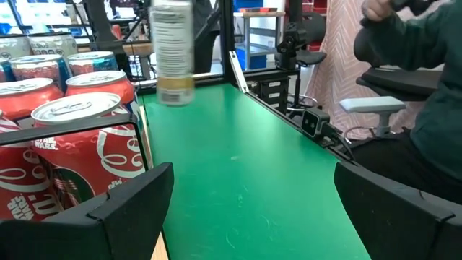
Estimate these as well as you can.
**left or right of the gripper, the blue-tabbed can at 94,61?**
left

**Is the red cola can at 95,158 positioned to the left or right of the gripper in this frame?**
left

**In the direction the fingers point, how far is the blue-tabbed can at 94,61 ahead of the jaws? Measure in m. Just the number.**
0.20

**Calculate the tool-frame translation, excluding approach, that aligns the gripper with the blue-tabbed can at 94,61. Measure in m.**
left 0.18, up 0.04

